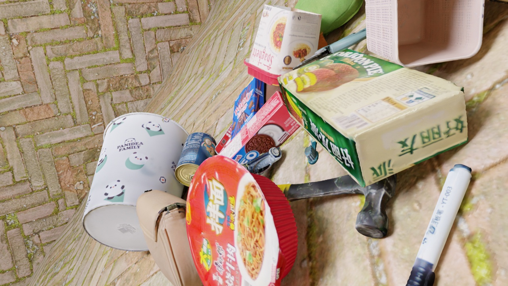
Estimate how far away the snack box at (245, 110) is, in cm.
74.6
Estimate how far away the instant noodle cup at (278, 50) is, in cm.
64.3
